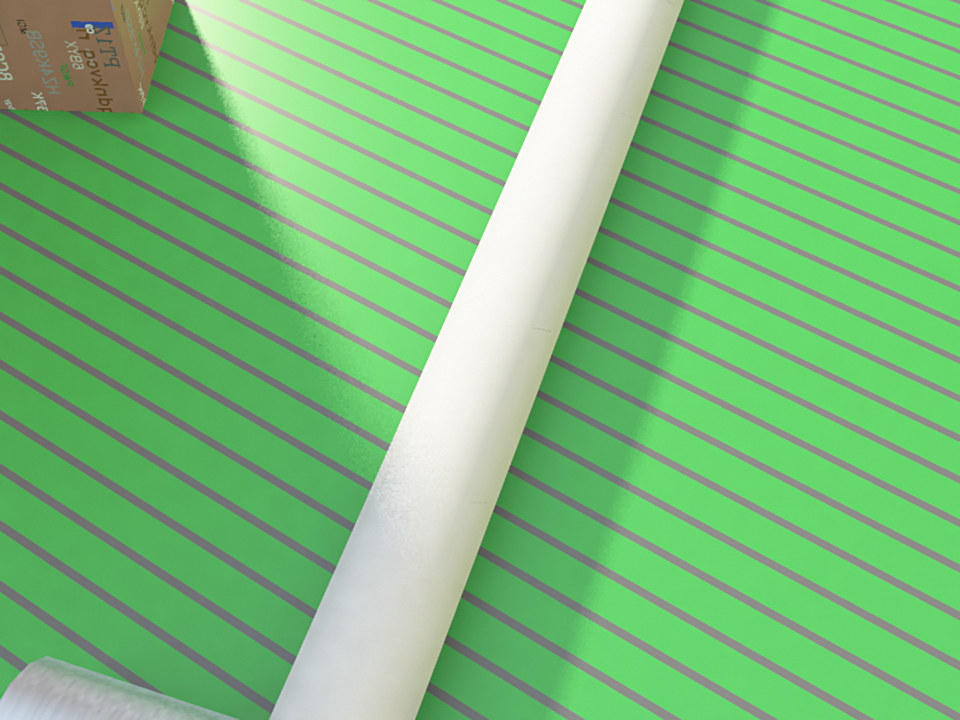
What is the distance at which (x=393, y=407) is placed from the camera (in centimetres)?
29.9

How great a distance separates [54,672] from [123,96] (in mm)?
171

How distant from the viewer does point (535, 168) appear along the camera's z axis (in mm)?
309

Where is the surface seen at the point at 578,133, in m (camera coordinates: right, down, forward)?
(0.023, -0.054, 0.314)

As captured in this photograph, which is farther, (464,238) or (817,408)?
(464,238)

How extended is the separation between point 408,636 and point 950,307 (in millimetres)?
158

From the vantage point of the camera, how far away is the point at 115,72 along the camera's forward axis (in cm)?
34.4

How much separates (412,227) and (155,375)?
73 millimetres

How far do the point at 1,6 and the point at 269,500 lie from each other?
5.73 inches

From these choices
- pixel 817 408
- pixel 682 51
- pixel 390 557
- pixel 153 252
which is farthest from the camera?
pixel 682 51

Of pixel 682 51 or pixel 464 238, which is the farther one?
pixel 682 51

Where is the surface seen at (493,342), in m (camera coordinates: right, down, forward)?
(0.003, -0.004, 0.277)

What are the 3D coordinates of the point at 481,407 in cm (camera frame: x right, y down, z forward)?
(0.0, 1.0, 26.9)

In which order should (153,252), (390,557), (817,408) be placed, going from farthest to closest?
(153,252) > (817,408) > (390,557)

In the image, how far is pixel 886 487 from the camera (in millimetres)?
285

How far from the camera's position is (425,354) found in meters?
0.307

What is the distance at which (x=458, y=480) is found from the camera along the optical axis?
25.9 cm

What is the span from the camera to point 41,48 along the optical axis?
13.33 inches

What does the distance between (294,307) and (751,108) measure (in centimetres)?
13.6

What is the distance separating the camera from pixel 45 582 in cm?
27.3

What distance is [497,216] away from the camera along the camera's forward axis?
30.4cm

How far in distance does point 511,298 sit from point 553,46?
0.378ft
